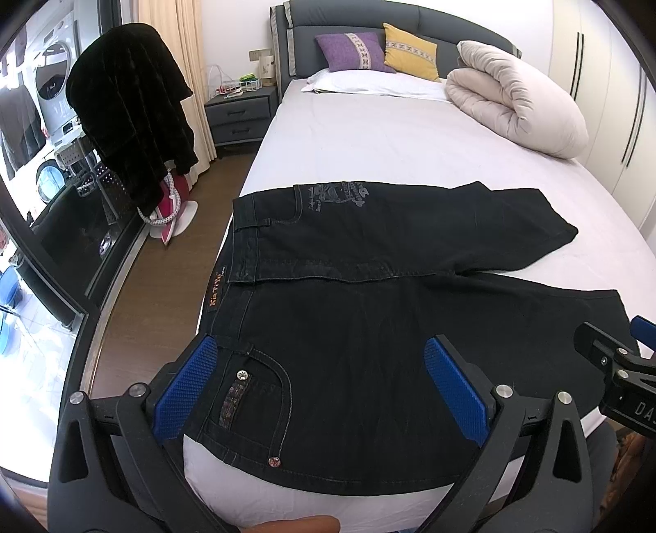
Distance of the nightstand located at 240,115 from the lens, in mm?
I'd say 2116mm.
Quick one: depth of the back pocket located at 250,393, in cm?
Approximately 22.8cm.
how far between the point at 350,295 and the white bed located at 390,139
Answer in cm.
61.7cm
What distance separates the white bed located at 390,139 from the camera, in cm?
The depth is 69.8cm.
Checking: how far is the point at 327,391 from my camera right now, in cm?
Around 23.1cm.
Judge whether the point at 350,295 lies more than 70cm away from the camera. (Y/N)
N.
